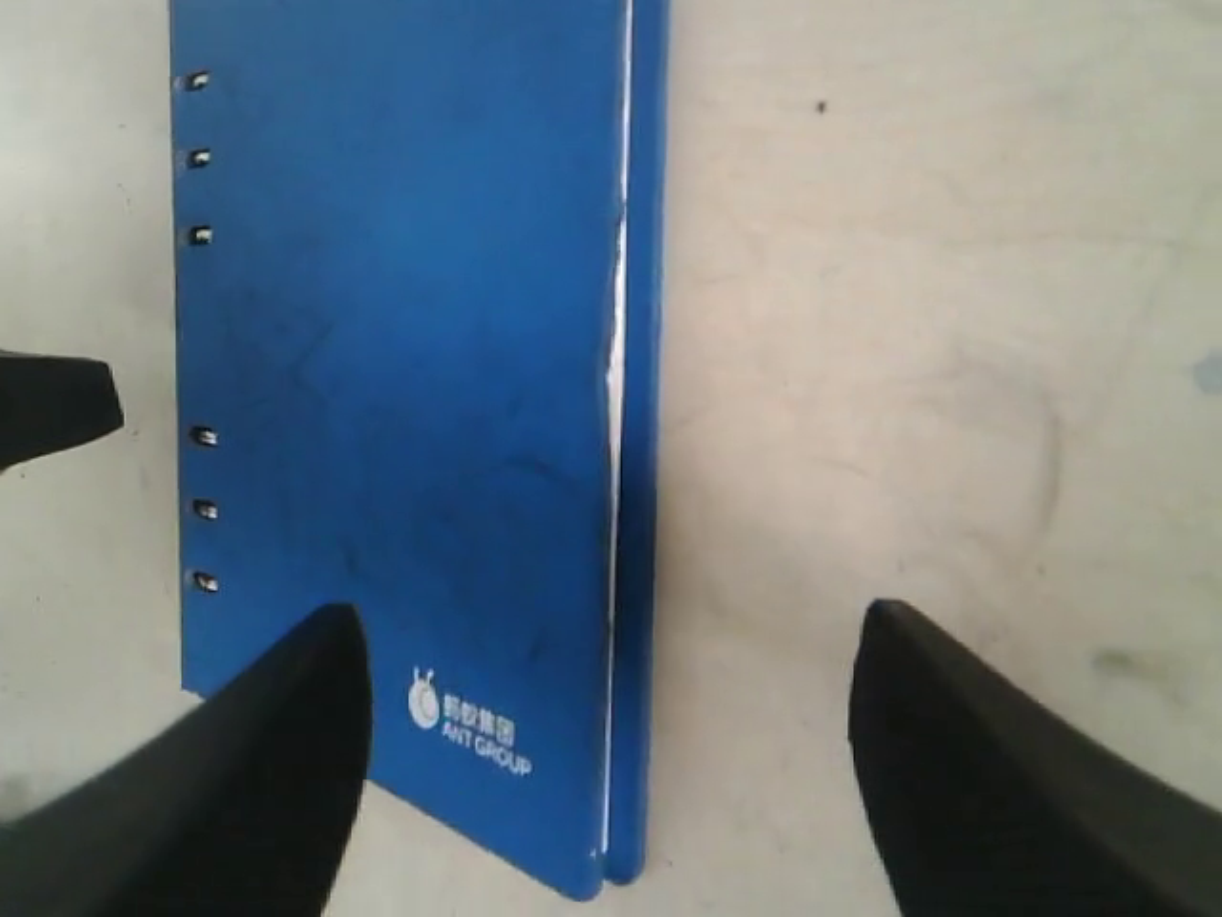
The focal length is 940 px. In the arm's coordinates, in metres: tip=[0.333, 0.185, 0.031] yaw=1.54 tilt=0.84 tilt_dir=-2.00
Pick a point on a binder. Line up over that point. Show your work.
Binder: pixel (411, 419)
Where the gripper would land: (771, 617)
Error right in the image ≈ -0.078 m
Error up in the image ≈ 0.027 m
Image right, in the arm's axes = (cos(yaw), sin(yaw)) = (cos(1.54), sin(1.54)) = (0.031, 1.000)
Image up, in the arm's axes = (-sin(yaw), cos(yaw)) = (-1.000, 0.031)
Move = error right * image right + error up * image up = -0.078 * (0.031, 1.000) + 0.027 * (-1.000, 0.031) = (-0.029, -0.077) m
Goal = tip + move = (0.333, 0.185) + (-0.029, -0.077) = (0.304, 0.108) m
Distance to move = sqrt((-0.029)^2 + (-0.077)^2) = 0.082 m
Lined up before moving (within 0.02 m)? 0.082 >= 0.02, so no
